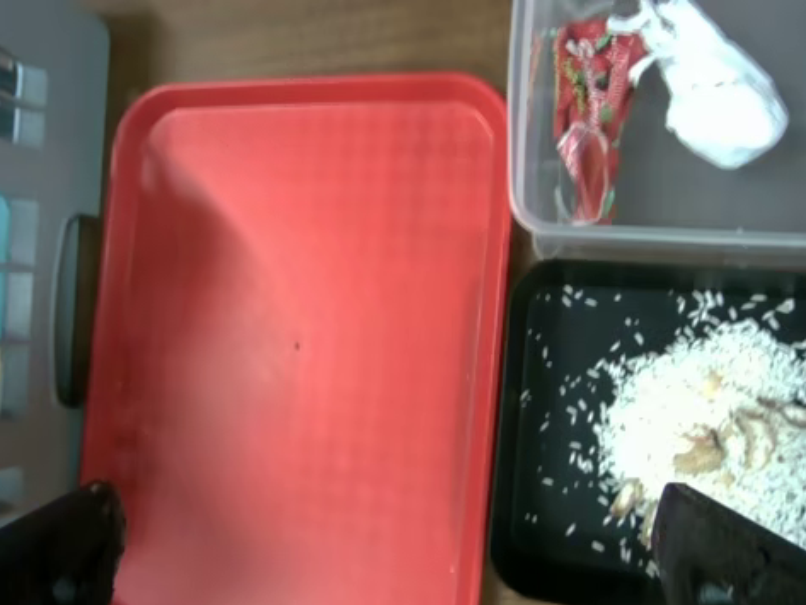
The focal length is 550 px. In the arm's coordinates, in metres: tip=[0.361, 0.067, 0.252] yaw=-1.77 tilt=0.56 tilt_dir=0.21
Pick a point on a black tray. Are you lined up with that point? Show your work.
Black tray: at (551, 564)
Spot straight below the gripper: (487, 396)
Error right in the picture ≈ 0.036 m
Error up in the picture ≈ -0.100 m
Picture right, in the arm's axes = (cos(yaw), sin(yaw)) = (cos(-1.77), sin(-1.77)) = (-0.198, -0.980)
Picture up, in the arm's axes = (-sin(yaw), cos(yaw)) = (0.980, -0.198)
Move = error right × picture right + error up × picture up = 0.036 × (-0.198, -0.980) + (-0.100) × (0.980, -0.198) = (-0.105, -0.015) m
Target = tip + move = (0.361, 0.067) + (-0.105, -0.015) = (0.256, 0.052) m
Distance to move = √((-0.105)² + (-0.015)²) = 0.106 m
Lined up (within 0.02 m)? 0.106 ≥ 0.02, so no
